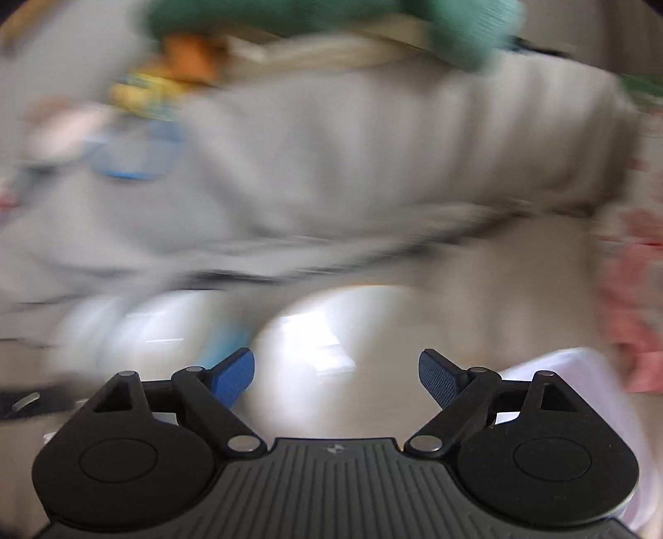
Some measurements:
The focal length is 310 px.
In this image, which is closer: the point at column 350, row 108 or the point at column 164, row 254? point at column 350, row 108
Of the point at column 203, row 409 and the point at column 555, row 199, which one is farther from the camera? point at column 555, row 199
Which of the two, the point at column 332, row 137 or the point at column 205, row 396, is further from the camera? point at column 332, row 137
